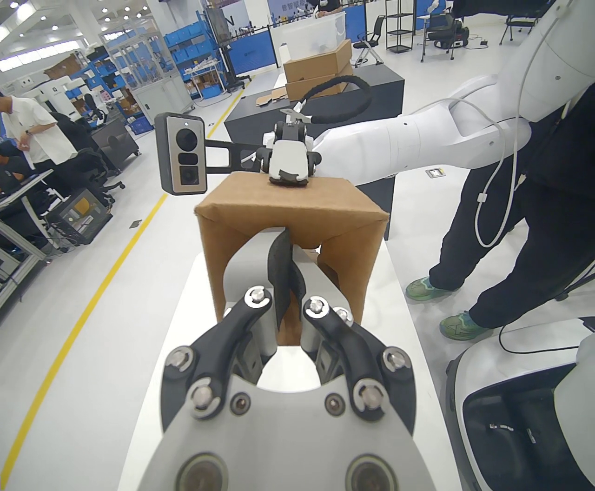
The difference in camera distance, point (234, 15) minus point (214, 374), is 4.95 m.
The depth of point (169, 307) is 1.47 m.
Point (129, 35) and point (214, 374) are 6.43 m apart.
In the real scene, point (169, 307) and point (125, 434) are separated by 0.70 m, point to point.
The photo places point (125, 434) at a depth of 1.01 m.
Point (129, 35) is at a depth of 3.87 m.
